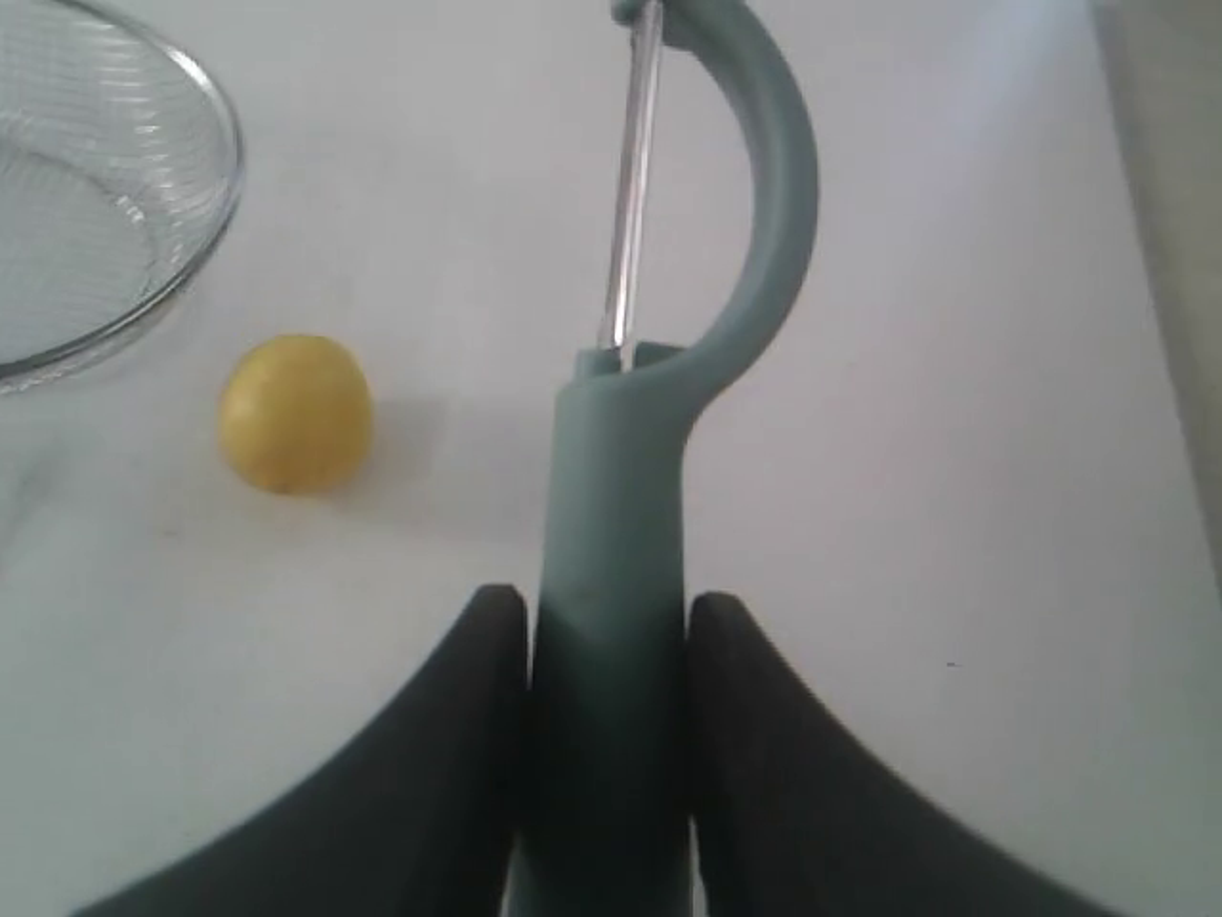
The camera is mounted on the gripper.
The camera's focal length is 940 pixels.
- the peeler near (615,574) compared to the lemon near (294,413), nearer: the peeler
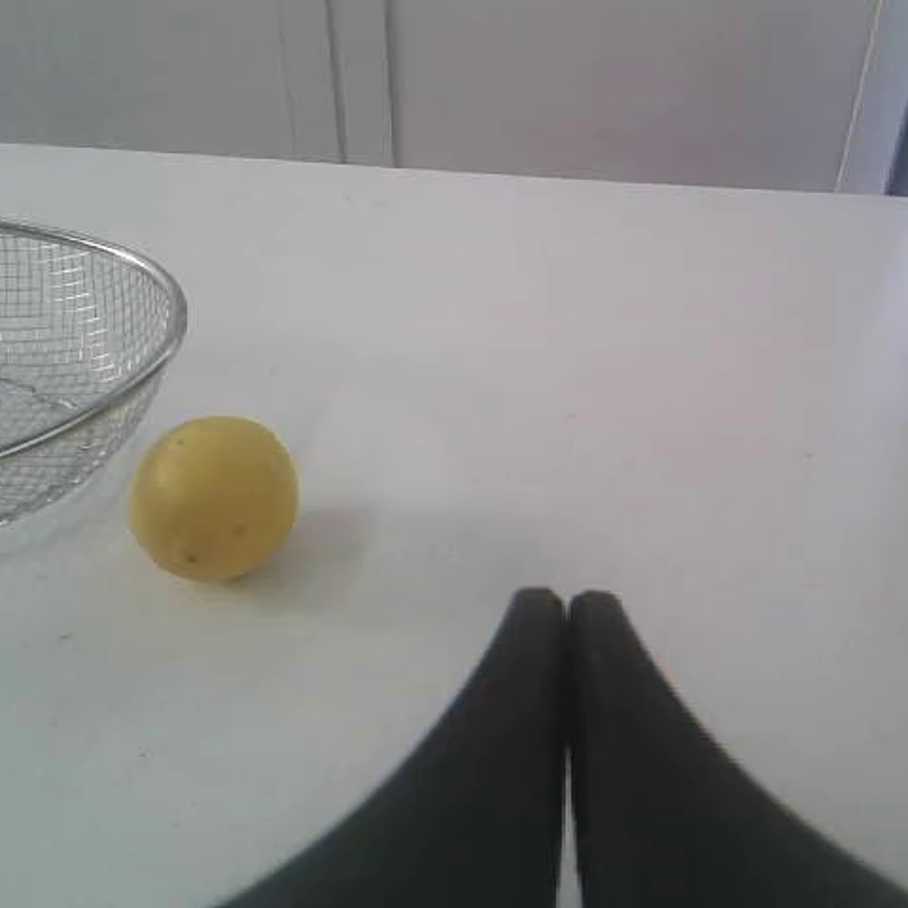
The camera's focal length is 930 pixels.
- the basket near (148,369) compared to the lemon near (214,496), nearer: the lemon
